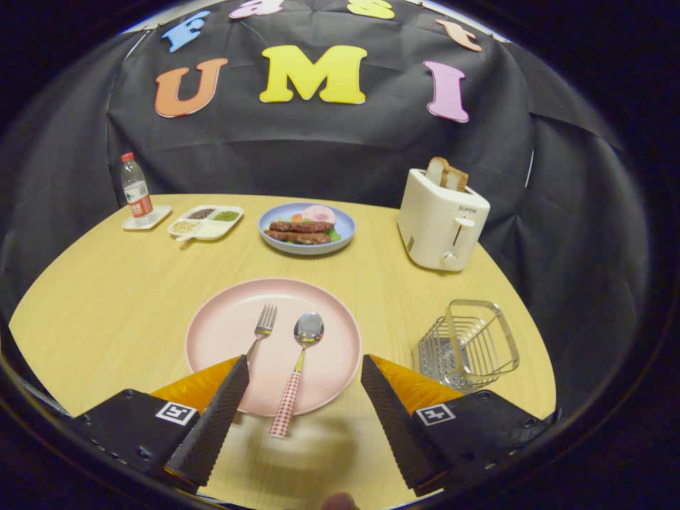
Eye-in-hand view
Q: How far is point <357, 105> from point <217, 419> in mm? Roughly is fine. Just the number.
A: 826
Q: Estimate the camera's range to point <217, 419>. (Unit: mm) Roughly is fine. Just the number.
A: 62
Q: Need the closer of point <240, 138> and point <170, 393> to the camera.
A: point <170, 393>
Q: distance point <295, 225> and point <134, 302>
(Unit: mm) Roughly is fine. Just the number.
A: 334
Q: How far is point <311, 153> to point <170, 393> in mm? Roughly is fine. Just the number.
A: 751
